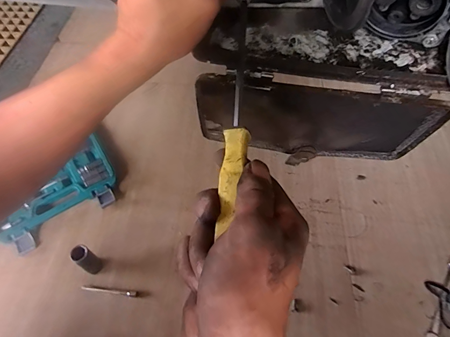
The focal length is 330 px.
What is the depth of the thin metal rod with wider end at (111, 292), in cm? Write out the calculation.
Edge pixels: (81, 288), (140, 295)
Real size ≈ 10.3 cm
Size in pixels = sqrt((140 - 81)^2 + (295 - 288)^2) = 59 px
Depth = focal length * real size / size in pixels = 330 * 10.3 / 59 = 57.6 cm
